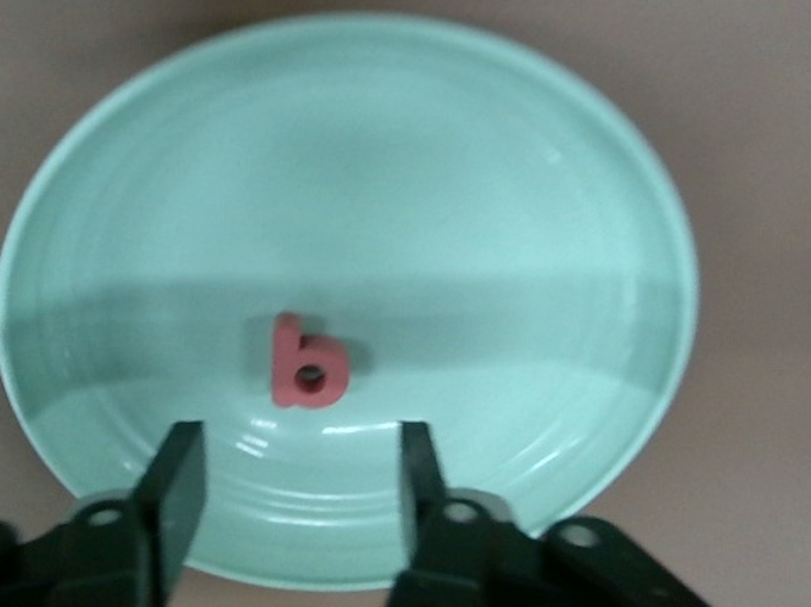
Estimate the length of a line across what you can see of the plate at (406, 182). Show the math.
Actual span ≈ 19.2 cm
Edges: (16, 411), (670, 181)
Span in pixels = √((670 - 16)² + (411 - 181)²) = 693 px
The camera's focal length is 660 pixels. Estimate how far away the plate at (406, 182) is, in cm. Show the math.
Distance = focal length · actual span / span in pixels = 660 · 19.2 / 693 = 18.3 cm
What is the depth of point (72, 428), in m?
0.20
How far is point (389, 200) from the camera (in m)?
0.19
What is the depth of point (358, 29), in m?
0.15
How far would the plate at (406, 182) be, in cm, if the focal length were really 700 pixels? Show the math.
Distance = focal length · actual span / span in pixels = 700 · 19.2 / 693 = 19.4 cm
